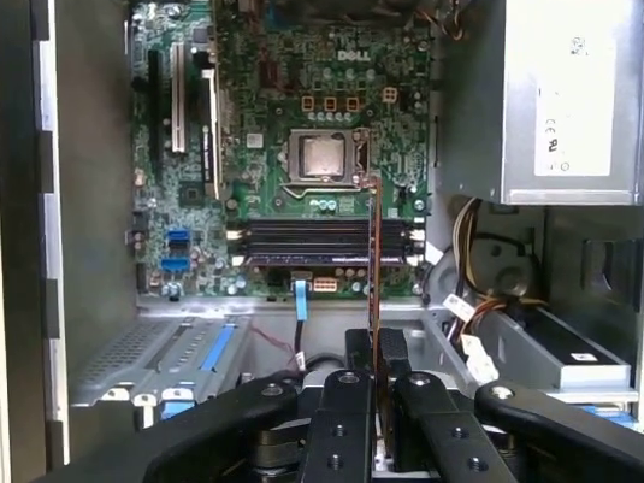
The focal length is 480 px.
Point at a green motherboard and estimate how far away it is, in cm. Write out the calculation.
Location: (264, 118)
Endpoints: (132, 143), (426, 146)
Size in pixels = √((426 − 132)² + (146 − 143)²) = 294 px
True size ≈ 24.3 cm
Distance from the camera = focal length × true size / size in pixels = 480 × 24.3 / 294 = 39.7 cm
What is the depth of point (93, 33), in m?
0.331
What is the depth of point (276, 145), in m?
0.396
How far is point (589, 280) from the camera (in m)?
0.267
